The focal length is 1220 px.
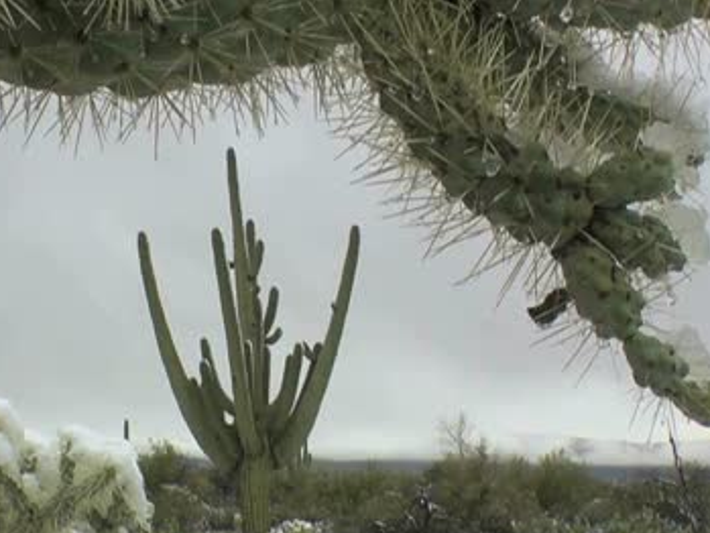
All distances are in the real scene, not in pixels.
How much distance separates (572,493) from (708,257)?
14.8 metres

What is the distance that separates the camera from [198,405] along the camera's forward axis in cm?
731

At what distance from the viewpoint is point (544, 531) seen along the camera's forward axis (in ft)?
40.3

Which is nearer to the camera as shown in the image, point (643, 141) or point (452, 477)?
point (643, 141)

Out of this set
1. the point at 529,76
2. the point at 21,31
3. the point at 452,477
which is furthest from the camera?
the point at 452,477

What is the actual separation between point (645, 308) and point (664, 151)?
0.30m

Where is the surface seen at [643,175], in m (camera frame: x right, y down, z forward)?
(0.46, -0.14, 1.97)

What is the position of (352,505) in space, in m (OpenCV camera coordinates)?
(-0.03, 2.80, 14.22)

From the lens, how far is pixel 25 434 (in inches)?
193

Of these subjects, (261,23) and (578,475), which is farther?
(578,475)

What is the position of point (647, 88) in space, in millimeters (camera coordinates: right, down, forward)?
(534, -324, 2287)

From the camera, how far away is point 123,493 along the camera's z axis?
493cm

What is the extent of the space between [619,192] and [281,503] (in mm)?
11802

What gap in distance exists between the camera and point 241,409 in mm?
7254

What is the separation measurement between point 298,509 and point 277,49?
1190cm

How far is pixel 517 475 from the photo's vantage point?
1687 cm

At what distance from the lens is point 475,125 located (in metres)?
2.02

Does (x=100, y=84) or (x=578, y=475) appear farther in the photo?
(x=578, y=475)

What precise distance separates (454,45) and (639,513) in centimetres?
1292

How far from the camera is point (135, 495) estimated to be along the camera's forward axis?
4.96m

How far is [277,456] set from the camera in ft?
25.4

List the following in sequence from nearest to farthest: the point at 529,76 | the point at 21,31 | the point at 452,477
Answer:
the point at 21,31, the point at 529,76, the point at 452,477

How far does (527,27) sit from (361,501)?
12.7 metres
